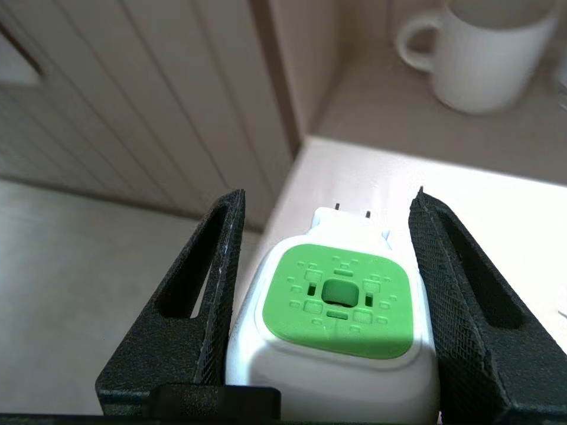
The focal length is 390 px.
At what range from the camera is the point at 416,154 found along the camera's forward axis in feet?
1.214

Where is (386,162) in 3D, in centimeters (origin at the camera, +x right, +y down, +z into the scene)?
(10.1, -5.0, 37.3)

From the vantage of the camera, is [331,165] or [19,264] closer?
[331,165]

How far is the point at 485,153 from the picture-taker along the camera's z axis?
35.5 cm

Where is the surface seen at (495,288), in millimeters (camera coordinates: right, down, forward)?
(52, 19, 92)

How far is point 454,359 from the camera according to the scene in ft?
0.280

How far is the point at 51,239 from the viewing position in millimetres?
1410

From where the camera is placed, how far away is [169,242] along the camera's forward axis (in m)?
1.279

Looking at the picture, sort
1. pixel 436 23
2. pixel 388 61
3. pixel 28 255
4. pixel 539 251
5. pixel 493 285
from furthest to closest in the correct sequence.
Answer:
pixel 28 255, pixel 388 61, pixel 436 23, pixel 539 251, pixel 493 285

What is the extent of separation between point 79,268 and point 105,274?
4.42 inches

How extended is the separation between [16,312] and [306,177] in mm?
1357

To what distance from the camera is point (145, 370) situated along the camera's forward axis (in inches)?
2.88

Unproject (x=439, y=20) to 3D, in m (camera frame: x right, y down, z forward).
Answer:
(0.144, -0.177, 0.349)

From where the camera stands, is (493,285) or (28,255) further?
(28,255)

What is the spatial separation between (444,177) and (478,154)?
0.043 metres

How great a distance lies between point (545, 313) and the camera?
0.266 meters

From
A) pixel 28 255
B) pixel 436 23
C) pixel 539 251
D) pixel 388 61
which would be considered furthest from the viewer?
pixel 28 255

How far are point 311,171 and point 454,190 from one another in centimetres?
13.6

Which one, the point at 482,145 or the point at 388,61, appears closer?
the point at 482,145

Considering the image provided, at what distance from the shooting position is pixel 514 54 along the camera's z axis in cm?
31.9

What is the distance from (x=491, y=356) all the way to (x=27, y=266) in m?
1.635

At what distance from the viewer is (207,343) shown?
0.260ft

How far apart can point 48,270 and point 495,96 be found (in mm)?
1472
